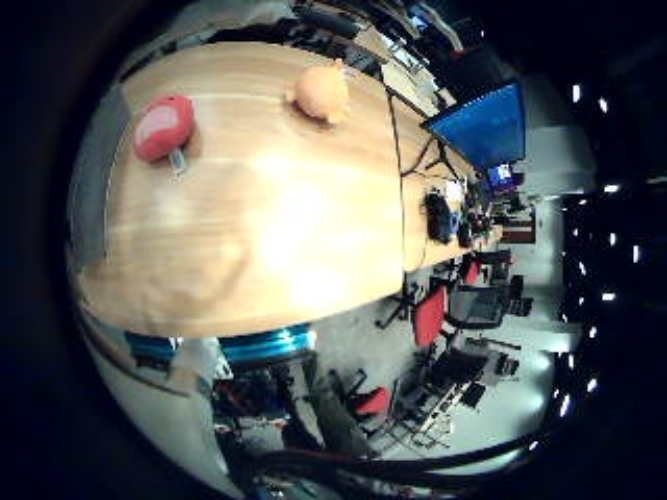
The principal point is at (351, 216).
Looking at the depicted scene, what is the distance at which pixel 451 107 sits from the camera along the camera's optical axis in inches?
13.20

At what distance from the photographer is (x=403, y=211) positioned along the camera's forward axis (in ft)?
1.716

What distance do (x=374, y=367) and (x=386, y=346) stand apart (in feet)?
0.942

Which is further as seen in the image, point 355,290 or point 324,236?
point 355,290

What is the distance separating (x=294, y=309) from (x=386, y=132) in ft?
1.778

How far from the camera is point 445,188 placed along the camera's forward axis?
2.388 ft

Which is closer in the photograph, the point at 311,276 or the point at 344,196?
the point at 311,276

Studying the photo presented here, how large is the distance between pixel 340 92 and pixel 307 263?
1.180 ft

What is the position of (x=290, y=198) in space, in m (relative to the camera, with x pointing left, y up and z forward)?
(0.111, 0.055, 0.284)

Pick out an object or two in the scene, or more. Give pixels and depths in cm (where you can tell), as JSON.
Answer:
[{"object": "red toy", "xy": [163, 130]}, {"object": "peach toy", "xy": [322, 90], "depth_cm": 23.4}, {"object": "blue monitor", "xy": [484, 126]}]

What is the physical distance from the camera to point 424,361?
1755mm

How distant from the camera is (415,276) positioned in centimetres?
163.6

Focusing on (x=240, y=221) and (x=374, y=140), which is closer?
(x=240, y=221)

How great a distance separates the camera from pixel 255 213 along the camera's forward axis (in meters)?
0.249

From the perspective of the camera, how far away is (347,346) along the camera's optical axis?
1.159 metres

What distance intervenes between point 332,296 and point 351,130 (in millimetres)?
411

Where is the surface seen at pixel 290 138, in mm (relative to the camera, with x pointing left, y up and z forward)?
(120, 186, 283)

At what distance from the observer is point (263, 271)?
0.828ft
